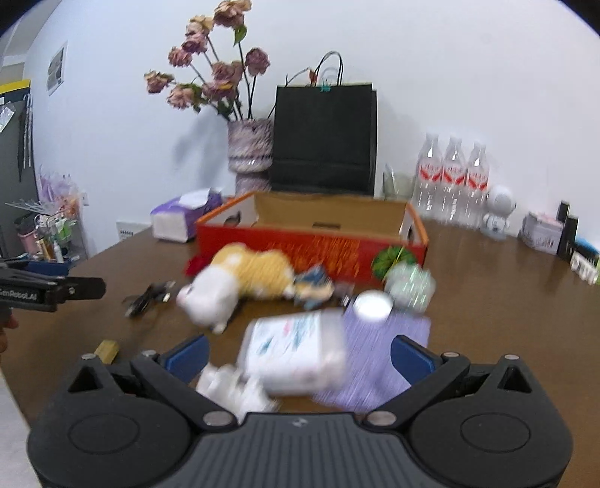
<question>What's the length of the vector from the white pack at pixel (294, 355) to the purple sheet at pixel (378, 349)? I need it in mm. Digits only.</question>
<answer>101</answer>
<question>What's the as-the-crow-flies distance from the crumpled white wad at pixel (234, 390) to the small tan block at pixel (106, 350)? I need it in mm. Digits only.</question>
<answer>170</answer>
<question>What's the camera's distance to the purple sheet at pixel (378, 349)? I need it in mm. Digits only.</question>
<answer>256</answer>
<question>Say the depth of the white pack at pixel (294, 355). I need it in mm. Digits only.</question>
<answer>197</answer>
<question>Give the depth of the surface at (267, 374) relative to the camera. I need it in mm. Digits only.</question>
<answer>193</answer>
